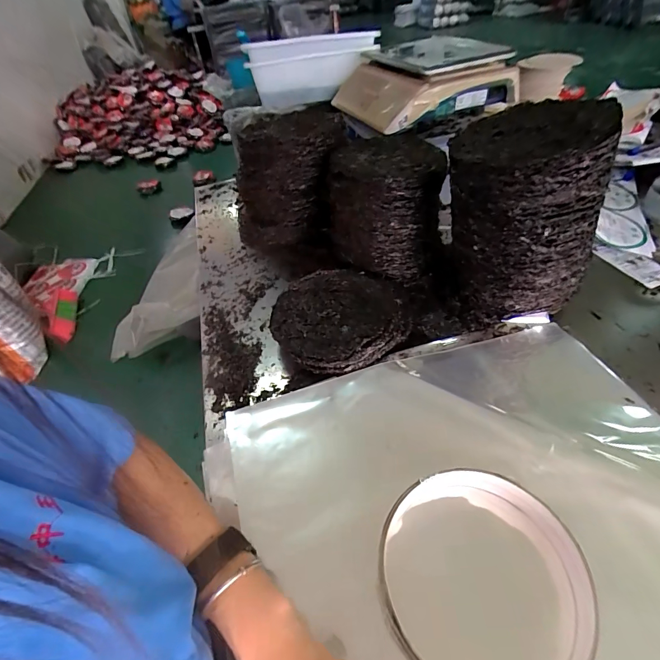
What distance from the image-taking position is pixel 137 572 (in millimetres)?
239

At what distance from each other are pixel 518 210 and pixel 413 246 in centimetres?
21.9

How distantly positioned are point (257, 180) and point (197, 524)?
24.73 inches

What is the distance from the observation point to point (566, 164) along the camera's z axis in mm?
428

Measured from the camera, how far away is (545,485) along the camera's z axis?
42.0 centimetres

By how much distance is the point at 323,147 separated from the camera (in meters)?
0.680

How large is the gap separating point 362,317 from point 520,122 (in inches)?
13.67

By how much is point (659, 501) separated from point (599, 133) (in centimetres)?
41.3

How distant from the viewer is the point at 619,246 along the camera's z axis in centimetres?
72.1

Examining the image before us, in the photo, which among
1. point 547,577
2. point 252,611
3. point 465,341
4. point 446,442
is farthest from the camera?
point 465,341

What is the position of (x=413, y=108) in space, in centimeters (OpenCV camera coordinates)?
(17.1, -45.6, 76.6)

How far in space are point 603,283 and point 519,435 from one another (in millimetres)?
407

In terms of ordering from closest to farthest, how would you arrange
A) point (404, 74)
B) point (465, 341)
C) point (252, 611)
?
point (252, 611) → point (465, 341) → point (404, 74)

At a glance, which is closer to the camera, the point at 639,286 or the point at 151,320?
the point at 639,286

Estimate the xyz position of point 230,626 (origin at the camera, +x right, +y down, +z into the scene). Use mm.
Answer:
(-77, 228, 286)

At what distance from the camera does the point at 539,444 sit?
44.0cm

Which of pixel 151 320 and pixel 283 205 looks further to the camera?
pixel 151 320

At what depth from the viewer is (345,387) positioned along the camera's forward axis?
1.746 ft

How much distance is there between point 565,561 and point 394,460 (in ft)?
0.615

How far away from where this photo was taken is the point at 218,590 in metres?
0.298

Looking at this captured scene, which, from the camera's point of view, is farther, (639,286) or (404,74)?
(404,74)

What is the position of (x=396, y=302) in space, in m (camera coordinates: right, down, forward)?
(0.108, -0.044, 0.607)

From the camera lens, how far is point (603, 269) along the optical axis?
0.706m
